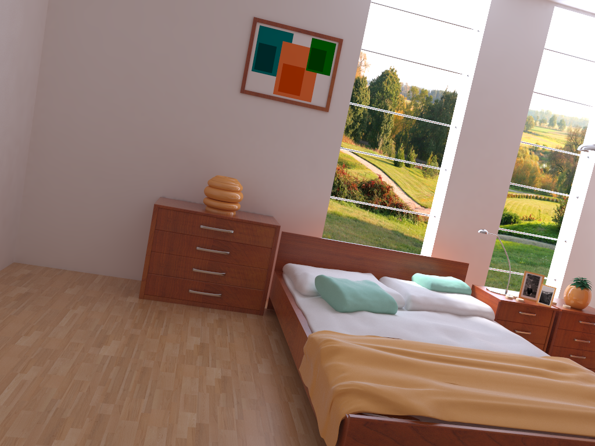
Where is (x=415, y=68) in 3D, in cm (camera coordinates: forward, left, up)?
(588, -135, 176)

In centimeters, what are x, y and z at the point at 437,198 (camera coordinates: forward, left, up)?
(409, -111, 19)

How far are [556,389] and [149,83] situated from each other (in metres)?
2.98

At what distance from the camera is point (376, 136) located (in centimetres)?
595

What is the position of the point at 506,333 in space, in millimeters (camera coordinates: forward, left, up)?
(3001, -1220, -645)

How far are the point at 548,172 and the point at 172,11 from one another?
4562 millimetres

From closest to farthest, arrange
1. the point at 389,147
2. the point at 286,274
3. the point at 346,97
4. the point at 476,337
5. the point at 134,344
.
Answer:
the point at 134,344 < the point at 476,337 < the point at 286,274 < the point at 346,97 < the point at 389,147

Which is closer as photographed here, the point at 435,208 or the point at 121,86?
the point at 121,86

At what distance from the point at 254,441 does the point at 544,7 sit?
146 inches

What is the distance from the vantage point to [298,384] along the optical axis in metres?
2.52

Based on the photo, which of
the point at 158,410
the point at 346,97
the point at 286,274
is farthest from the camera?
the point at 346,97

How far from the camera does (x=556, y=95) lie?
5.84 meters

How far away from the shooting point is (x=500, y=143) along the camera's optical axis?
3.98 metres

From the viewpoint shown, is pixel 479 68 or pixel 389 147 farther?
pixel 389 147

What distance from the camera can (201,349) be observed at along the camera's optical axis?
2.70 m

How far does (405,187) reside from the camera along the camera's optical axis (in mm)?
6070

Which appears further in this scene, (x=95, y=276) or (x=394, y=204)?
(x=394, y=204)

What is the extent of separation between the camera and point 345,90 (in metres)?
3.72

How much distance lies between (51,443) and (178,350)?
96cm

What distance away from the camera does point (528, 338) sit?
11.5ft

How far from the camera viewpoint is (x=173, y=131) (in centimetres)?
356

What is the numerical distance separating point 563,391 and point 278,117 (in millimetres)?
2440

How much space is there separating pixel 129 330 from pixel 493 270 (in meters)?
4.67
